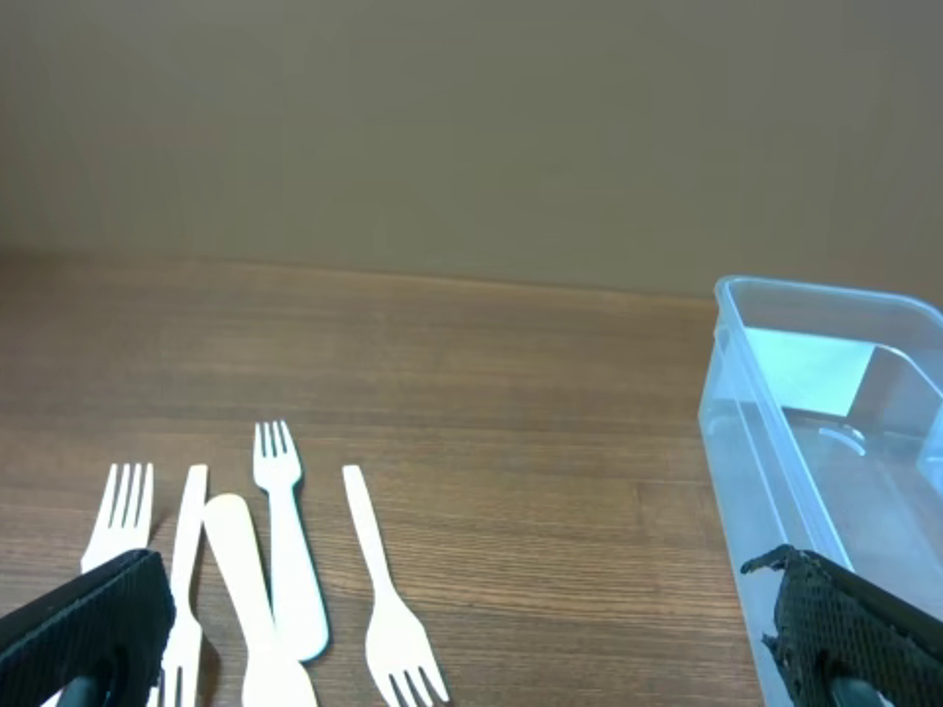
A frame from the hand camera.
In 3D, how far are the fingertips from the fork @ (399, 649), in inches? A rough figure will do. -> I estimate 8 in.
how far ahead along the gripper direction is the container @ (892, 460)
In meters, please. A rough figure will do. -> 0.27 m or so.
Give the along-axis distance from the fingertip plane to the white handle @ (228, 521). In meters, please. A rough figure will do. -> 0.18 m more.
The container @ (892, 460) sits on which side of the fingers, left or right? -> Going by the photo, right.
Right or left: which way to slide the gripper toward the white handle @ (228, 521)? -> I'm going with left.
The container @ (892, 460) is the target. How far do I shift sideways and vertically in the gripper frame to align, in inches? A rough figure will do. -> The sideways and vertical offset from the gripper's axis to the container @ (892, 460) is 11 in right and 7 in down.
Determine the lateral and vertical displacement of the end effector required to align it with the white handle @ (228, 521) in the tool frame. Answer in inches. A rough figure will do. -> The gripper should go 5 in left and 6 in down.
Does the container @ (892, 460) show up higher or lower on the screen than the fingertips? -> In the picture, the container @ (892, 460) appears higher than the fingertips.
